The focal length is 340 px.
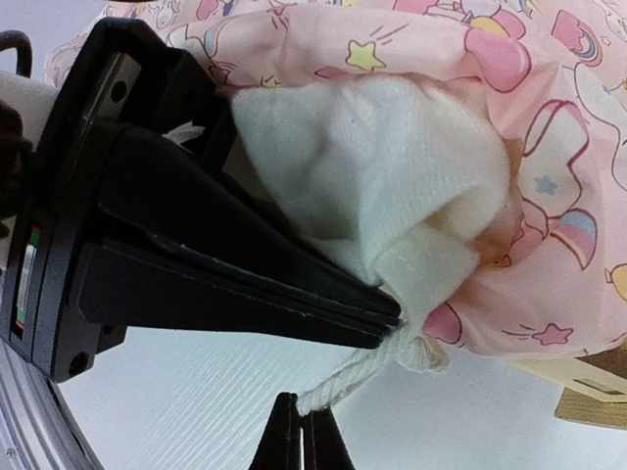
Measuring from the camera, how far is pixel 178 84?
0.087 meters

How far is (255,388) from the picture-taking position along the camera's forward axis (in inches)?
7.52

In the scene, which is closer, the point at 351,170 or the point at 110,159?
the point at 110,159

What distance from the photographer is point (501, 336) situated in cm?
6.9

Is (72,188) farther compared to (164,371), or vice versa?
(164,371)

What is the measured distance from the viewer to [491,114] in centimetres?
6.1

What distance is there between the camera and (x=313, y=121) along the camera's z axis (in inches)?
3.41

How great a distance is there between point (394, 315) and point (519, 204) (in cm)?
4.0

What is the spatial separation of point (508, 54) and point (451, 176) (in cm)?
2.8

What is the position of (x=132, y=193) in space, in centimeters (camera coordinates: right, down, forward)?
(-3.6, -0.9, 6.3)

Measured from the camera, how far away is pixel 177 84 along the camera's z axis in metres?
0.086

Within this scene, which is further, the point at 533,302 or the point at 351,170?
the point at 351,170

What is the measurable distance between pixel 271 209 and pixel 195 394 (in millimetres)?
159

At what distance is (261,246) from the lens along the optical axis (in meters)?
0.072

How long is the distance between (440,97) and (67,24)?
641mm

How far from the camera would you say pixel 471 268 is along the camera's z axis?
0.229 ft

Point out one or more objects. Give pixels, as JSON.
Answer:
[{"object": "white cord", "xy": [348, 377]}]

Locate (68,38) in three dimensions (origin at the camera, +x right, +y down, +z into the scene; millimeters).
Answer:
(-409, -338, 408)
